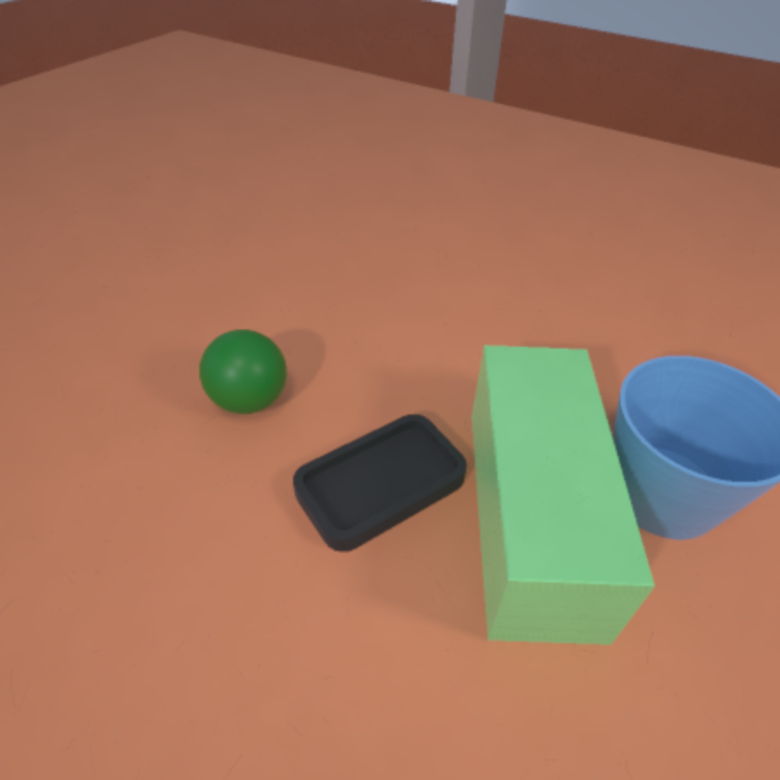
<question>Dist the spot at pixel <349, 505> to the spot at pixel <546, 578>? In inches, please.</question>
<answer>5 inches</answer>
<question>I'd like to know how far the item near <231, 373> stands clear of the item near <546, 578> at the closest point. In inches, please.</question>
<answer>5 inches</answer>
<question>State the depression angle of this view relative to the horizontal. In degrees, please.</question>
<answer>45°</answer>
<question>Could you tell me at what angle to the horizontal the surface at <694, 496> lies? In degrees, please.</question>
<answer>80°</answer>
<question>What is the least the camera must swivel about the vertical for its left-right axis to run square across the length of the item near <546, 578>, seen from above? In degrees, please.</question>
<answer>2°</answer>
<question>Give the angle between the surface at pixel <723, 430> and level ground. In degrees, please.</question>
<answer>79°</answer>
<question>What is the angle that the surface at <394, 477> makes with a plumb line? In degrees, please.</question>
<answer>90°</answer>
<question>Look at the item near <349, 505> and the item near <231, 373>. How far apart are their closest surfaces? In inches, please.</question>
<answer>2 inches</answer>
